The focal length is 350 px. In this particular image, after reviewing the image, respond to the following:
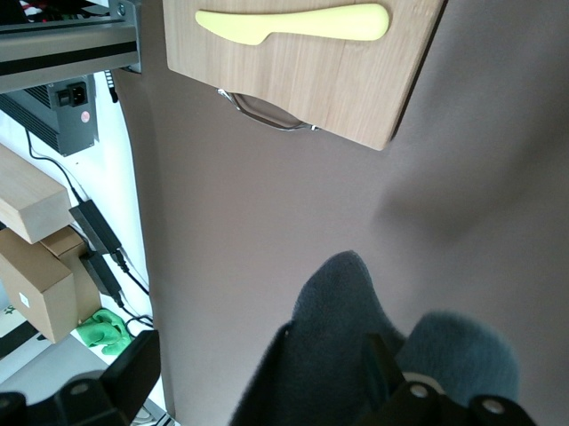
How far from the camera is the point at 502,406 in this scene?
94 mm

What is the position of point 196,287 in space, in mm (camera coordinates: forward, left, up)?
(587, 153, -126)

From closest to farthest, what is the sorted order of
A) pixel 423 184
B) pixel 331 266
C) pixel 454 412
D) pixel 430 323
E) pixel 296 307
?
1. pixel 454 412
2. pixel 430 323
3. pixel 296 307
4. pixel 331 266
5. pixel 423 184

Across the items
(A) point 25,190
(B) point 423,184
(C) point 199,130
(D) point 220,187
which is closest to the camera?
(B) point 423,184

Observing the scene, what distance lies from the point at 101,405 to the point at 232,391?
72.0 cm

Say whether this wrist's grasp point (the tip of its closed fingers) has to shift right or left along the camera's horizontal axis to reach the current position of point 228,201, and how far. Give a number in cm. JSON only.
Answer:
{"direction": "left", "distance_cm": 6.3}

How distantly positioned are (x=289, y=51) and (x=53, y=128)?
38.2cm

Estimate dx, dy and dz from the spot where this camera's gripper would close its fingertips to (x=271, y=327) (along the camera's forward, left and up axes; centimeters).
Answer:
(36.1, 1.2, -11.4)

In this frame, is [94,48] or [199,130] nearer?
[94,48]

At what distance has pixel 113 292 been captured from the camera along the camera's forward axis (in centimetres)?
81.0

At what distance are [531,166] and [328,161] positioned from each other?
0.526 ft

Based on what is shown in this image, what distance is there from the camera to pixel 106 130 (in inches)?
20.01

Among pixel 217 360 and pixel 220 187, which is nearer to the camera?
pixel 220 187

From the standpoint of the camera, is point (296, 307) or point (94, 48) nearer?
point (296, 307)

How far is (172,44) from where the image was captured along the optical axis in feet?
1.128

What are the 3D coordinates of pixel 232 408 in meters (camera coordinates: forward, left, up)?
(0.784, 0.124, -0.447)

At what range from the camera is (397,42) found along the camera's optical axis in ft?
0.773

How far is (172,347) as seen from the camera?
2.588 feet

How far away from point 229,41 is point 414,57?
0.161 m

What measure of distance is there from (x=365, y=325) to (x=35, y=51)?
0.348 m

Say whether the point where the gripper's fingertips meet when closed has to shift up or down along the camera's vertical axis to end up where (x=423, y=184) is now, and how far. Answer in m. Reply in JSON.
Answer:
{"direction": "up", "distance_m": 0.085}

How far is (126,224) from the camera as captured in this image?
0.617m

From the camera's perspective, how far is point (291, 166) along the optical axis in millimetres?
354

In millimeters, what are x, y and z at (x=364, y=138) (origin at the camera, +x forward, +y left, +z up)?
(285, -64, 63)

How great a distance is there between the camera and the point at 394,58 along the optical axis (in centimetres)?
24.2

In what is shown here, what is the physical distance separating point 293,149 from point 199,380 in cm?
68.3

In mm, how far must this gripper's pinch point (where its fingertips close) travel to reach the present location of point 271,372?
28
